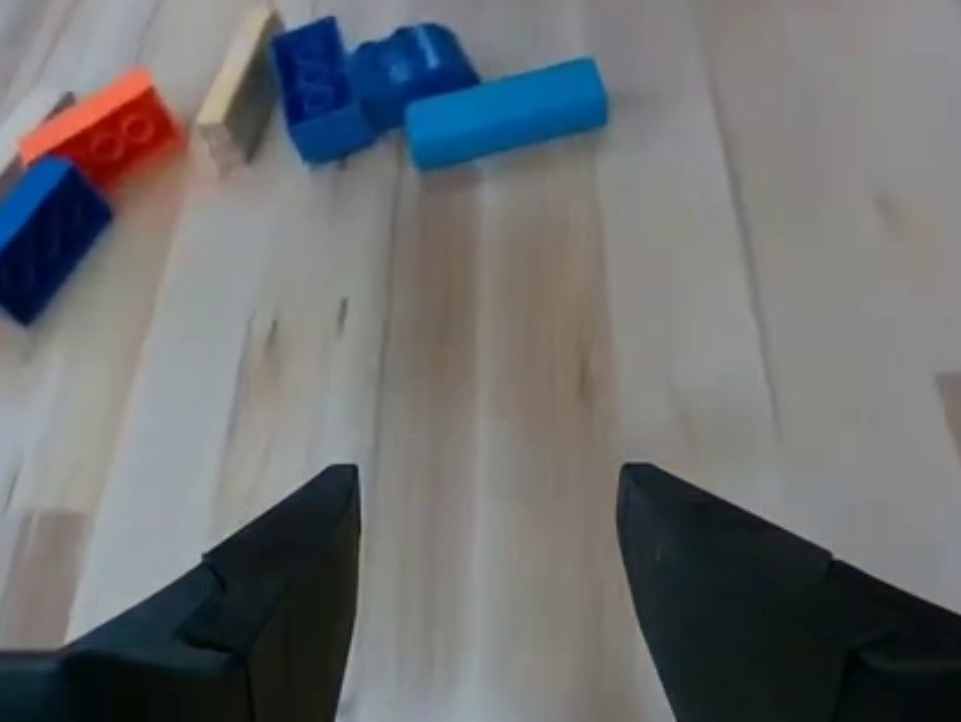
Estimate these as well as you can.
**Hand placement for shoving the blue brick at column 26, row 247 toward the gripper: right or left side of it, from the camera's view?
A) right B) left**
B)

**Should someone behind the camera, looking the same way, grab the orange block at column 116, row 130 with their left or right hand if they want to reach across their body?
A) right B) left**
A)

